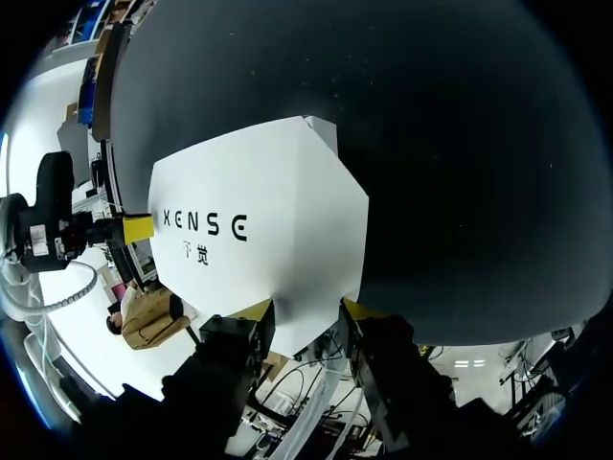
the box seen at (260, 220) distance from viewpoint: 107 mm
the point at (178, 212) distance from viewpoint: 151 mm
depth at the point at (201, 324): 2563 mm
